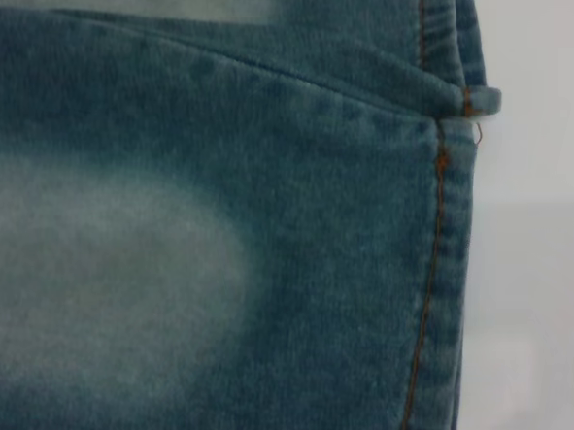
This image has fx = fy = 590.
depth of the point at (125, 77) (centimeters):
24
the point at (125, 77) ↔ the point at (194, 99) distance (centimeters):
3
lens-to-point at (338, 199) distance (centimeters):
24
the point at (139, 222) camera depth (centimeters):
24
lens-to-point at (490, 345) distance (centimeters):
22
